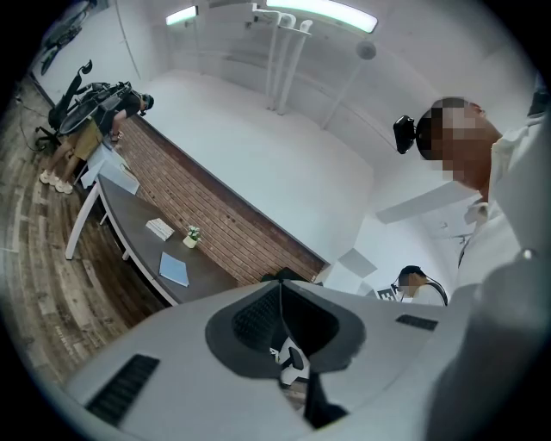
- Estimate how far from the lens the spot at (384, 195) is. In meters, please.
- 1.261 m
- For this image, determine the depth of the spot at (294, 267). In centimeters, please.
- 130.7 cm
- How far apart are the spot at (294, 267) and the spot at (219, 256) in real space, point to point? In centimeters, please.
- 78.2 cm
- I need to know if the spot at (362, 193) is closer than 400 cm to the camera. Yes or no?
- yes
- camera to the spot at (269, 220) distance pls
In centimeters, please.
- 138.0 cm
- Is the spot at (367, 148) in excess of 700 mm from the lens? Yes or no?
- yes
